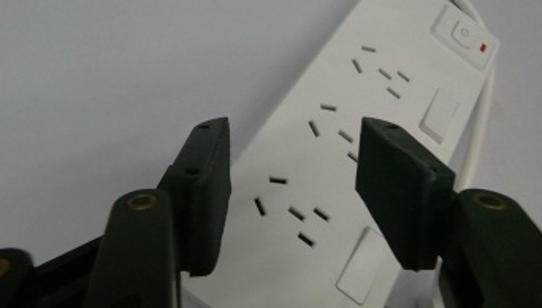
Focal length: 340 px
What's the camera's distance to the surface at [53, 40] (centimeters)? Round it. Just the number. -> 17
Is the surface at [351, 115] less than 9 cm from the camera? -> no
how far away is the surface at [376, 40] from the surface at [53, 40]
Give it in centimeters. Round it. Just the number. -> 17
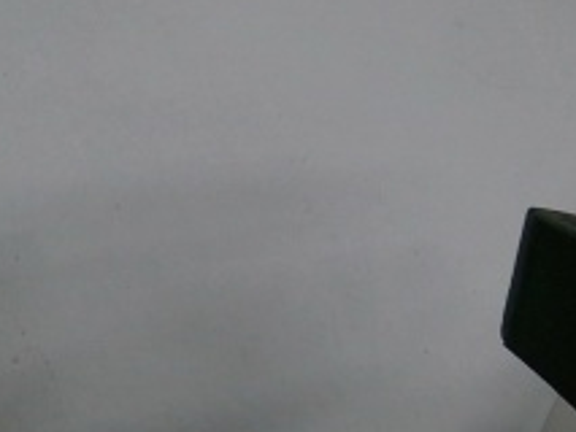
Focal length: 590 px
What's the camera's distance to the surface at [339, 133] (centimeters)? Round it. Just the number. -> 17
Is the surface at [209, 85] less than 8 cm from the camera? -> no
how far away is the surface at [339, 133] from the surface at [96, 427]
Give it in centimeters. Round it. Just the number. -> 10
